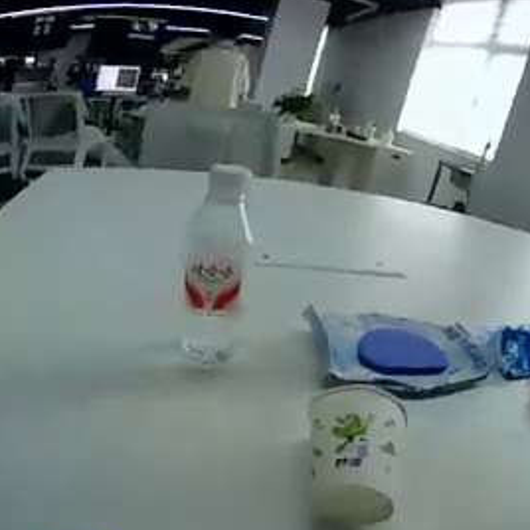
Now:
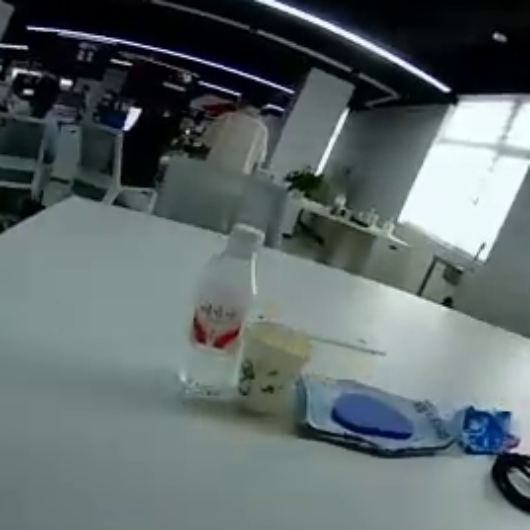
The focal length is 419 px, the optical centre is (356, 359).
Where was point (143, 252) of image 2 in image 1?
[130, 210]
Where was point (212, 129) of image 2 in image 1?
[189, 69]
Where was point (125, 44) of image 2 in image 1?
[82, 8]
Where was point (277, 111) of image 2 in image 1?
[254, 40]
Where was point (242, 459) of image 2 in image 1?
[263, 433]
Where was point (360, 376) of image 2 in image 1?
[382, 307]
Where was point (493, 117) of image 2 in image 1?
[481, 16]
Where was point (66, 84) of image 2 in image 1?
[29, 61]
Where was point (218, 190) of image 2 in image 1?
[205, 130]
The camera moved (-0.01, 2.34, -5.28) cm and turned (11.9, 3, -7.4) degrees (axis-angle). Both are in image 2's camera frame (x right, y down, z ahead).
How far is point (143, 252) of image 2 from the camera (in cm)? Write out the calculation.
In image 1: (130, 210)
Lens distortion: too large to triangulate
Estimated depth ~ 72.9 cm
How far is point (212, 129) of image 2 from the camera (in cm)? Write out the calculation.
In image 1: (189, 69)
Lens distortion: too large to triangulate
Estimated depth ~ 247.0 cm
